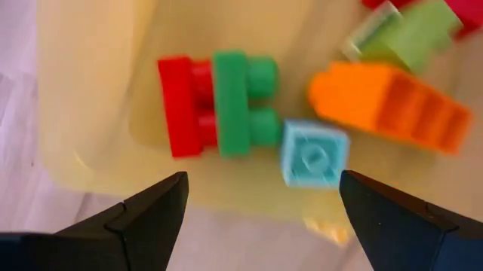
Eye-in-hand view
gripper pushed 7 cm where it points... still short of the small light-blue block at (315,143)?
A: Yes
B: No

B: No

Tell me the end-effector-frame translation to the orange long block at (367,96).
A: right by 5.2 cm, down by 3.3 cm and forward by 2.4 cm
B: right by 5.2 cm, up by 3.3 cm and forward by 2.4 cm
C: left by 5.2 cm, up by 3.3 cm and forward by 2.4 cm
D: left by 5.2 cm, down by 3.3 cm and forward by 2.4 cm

B: right by 5.2 cm, up by 3.3 cm and forward by 2.4 cm

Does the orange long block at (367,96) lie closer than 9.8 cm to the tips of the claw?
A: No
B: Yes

B: Yes

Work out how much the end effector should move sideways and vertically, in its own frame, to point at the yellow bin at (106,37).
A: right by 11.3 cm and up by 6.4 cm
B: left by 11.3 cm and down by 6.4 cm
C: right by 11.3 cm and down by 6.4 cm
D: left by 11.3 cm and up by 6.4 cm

D: left by 11.3 cm and up by 6.4 cm

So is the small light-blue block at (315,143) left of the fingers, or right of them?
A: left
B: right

B: right

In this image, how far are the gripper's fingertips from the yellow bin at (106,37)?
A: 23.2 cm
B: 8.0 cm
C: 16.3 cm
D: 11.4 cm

C: 16.3 cm

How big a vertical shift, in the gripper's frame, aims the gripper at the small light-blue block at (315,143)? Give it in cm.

Up by 0.4 cm

